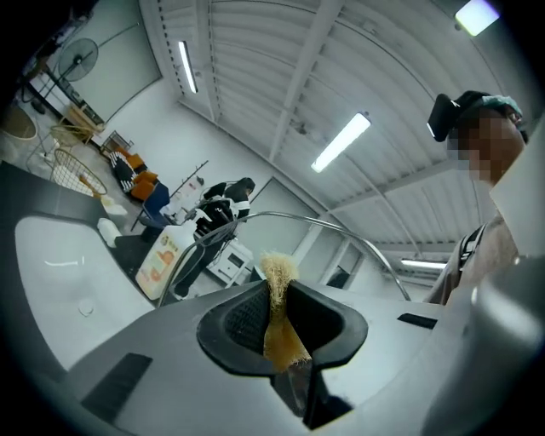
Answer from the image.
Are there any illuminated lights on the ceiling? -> Yes, there are.
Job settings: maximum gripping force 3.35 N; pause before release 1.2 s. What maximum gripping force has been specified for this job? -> 3.35 N
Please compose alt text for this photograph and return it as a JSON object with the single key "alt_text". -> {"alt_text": "Fisheye view of dark gripper jaws holding a tan, bristly object beside a white basin, with people and furniture in a bright room."}
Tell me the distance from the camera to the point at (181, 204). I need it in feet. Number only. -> 7.6
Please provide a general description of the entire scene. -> The photograph is a wide-angle view from a gripper whose dark jaws hold a tan, bristly or fibrous object above a pale surface, with a white basin to the left. Two people are visible in a room with white walls and a corrugated ceiling fitted with bright lights. Chairs, a large fan and other furnishings appear in the background.
